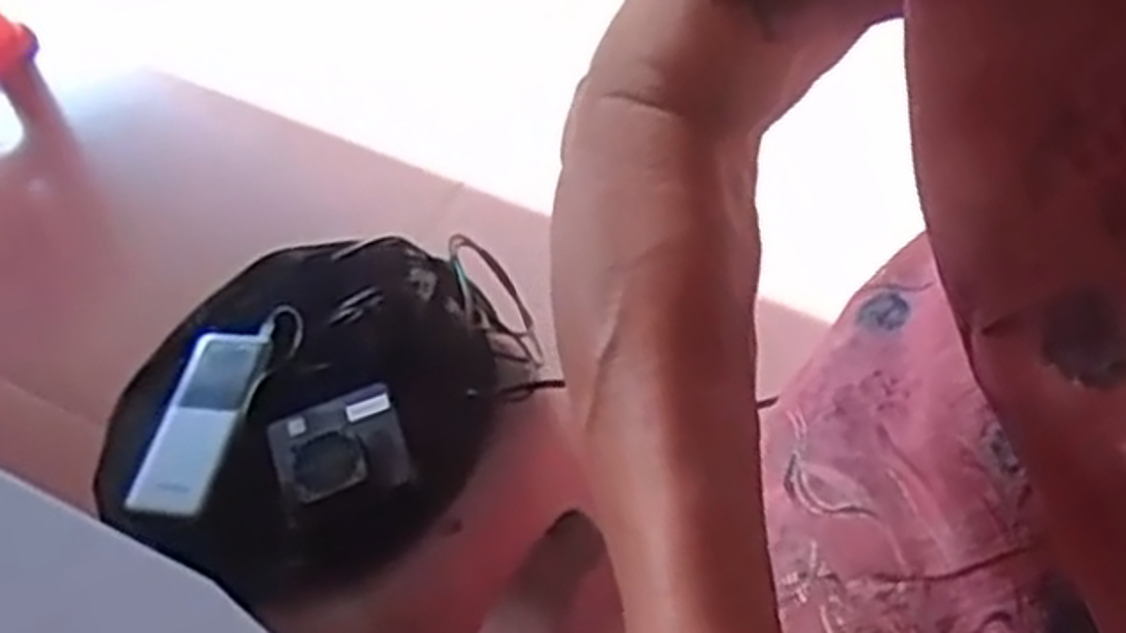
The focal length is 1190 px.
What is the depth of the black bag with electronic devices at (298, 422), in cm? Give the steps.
Endpoints: (450, 261), (176, 559)
Actual size ≈ 26.4 cm
Apparent size = √((450 - 176)² + (559 - 261)²) = 405 px
Distance = focal length · actual size / apparent size = 1190 · 26.4 / 405 = 77.6 cm
